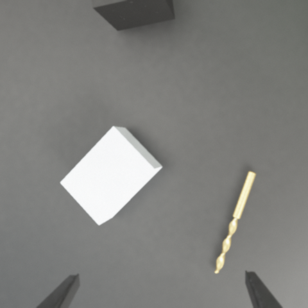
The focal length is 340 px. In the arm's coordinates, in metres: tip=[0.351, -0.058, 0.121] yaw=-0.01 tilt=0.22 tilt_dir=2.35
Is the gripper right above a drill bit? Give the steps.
Drill bit: pixel (236, 216)
Where the gripper would land: (194, 219)
Error right in the image ≈ 0.029 m
Error up in the image ≈ 0.003 m
Image right, in the arm's axes = (cos(yaw), sin(yaw)) = (cos(-0.01), sin(-0.01)) = (1.000, -0.010)
Image up, in the arm's axes = (-sin(yaw), cos(yaw)) = (0.010, 1.000)
Move = error right × image right + error up × image up = 0.029 × (1.000, -0.010) + 0.003 × (0.010, 1.000) = (0.029, 0.003) m
Target = tip + move = (0.351, -0.058) + (0.029, 0.003) = (0.380, -0.055) m
Length of the move = √(0.029² + 0.003²) = 0.029 m
Lined up (within 0.02 m)? 0.029 ≥ 0.02, so no
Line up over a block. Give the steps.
Block: pixel (110, 174)
Where the gripper would land: (194, 219)
Error right in the image ≈ -0.050 m
Error up in the image ≈ 0.033 m
Image right, in the arm's axes = (cos(yaw), sin(yaw)) = (cos(-0.01), sin(-0.01)) = (1.000, -0.010)
Image up, in the arm's axes = (-sin(yaw), cos(yaw)) = (0.010, 1.000)
Move = error right × image right + error up × image up = -0.050 × (1.000, -0.010) + 0.033 × (0.010, 1.000) = (-0.050, 0.034) m
Target = tip + move = (0.351, -0.058) + (-0.050, 0.034) = (0.301, -0.024) m
Length of the move = √((-0.050)² + 0.034²) = 0.060 m
Lined up to begin with (within 0.02 m)? 0.060 ≥ 0.02, so no
